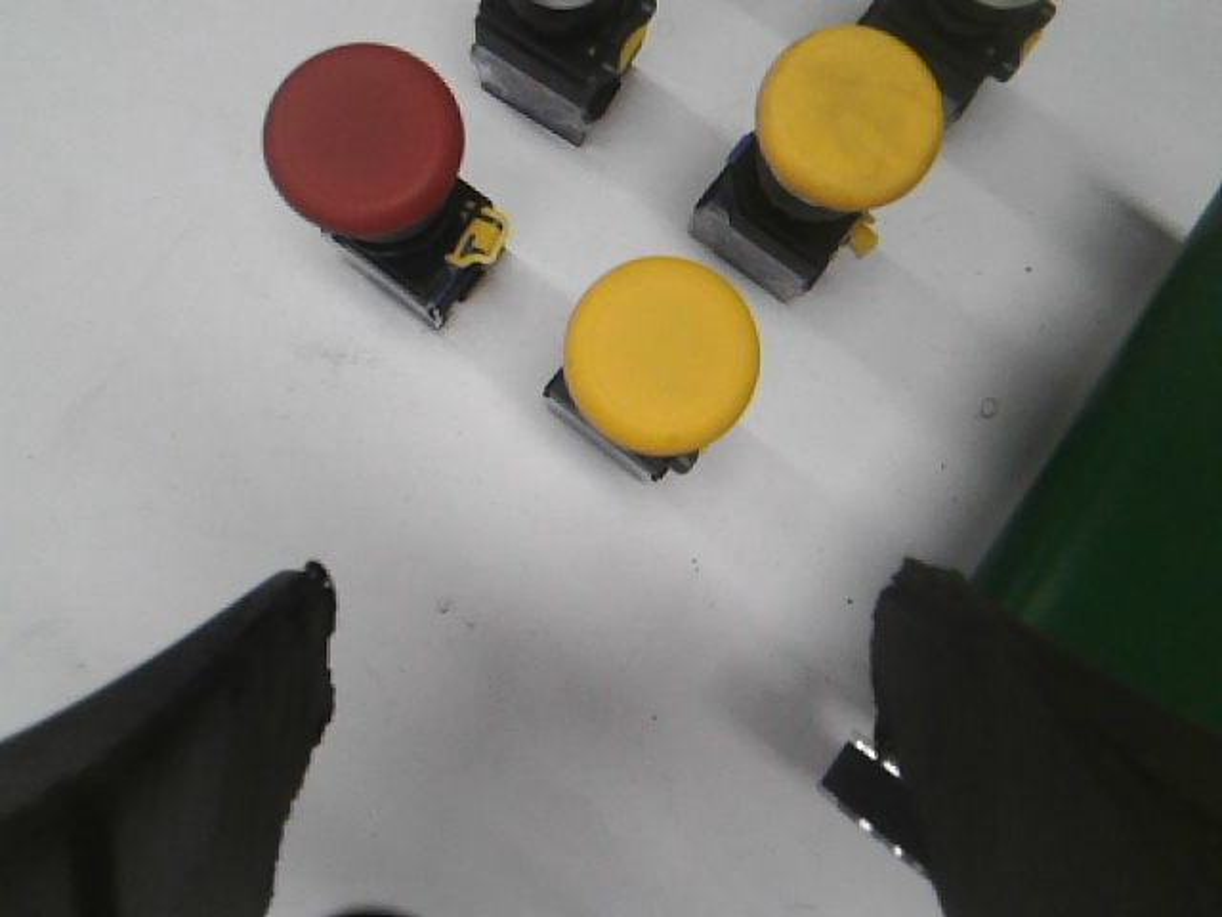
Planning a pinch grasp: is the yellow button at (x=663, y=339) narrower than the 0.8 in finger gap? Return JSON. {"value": false}
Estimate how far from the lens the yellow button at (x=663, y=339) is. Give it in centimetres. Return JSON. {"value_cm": 18}
